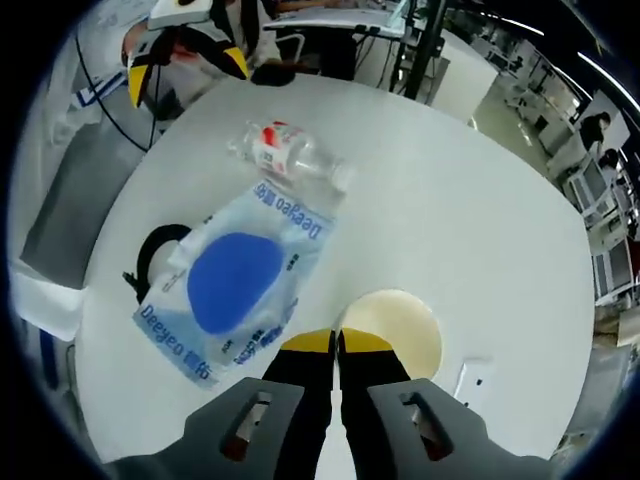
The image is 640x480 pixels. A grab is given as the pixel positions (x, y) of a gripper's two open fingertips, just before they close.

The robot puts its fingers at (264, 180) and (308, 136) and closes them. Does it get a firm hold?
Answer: Yes

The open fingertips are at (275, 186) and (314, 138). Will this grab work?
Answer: Yes

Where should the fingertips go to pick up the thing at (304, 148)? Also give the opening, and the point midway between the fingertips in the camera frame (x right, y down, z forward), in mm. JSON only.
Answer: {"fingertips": [[295, 188], [324, 146]], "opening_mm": 71, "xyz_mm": [-22, -76, 229]}

